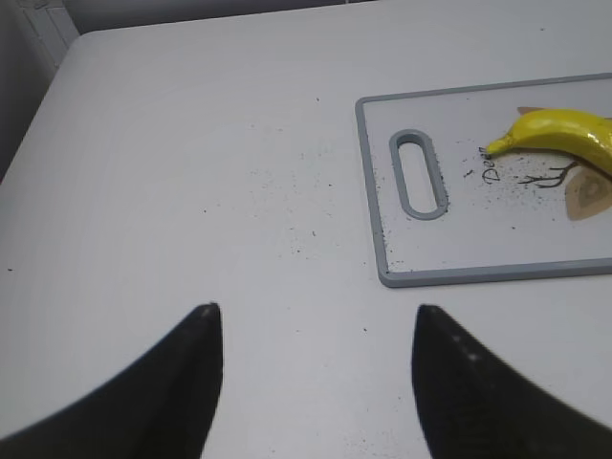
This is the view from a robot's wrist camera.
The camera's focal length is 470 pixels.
Input: So which is further, the board at (479, 275) or pixel (496, 13)?
Output: pixel (496, 13)
Input: From this vantage point, how far off is pixel (121, 425), in centimetres? Number only.
Output: 7.5
Input: Which one is farther, camera-wise: pixel (280, 148) or pixel (163, 344)?
Output: pixel (280, 148)
